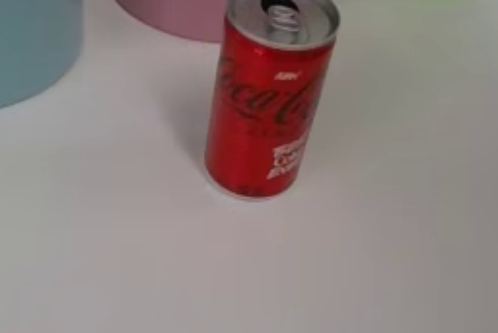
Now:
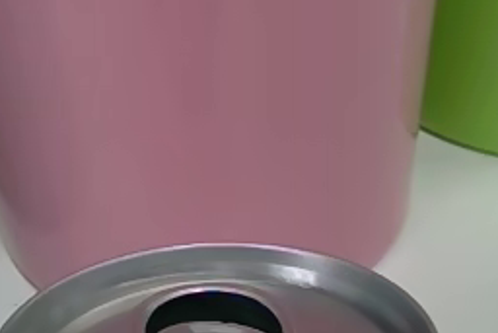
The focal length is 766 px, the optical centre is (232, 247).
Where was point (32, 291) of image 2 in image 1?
[126, 13]
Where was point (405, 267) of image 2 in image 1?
hidden
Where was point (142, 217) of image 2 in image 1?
out of view
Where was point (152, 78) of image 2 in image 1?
out of view
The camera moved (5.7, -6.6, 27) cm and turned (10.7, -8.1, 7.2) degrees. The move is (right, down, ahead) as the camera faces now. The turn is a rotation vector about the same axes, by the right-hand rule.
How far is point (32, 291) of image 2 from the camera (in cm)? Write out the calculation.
Same point in image 1: (126, 13)
Lens distortion: small
Without the rotation = (126, 13) rotated by (-10.7, 8.1, -7.2) degrees = (219, 172)
Parallax in x = 219 − 32 = 187 px
Pixels from centre = 219 − 232 = -13 px
Depth = (focal length × move right − pixels from centre × move ahead) / parallax = (766 × 5.7 − (-13) × 27) / 187 = (4366.2 − (-351)) / 187 = 4717.2 / 187 = 25.2 cm
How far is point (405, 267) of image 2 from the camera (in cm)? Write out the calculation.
Same point in image 1: hidden, so can't triangulate
Estimated depth ≈ 24.9 cm
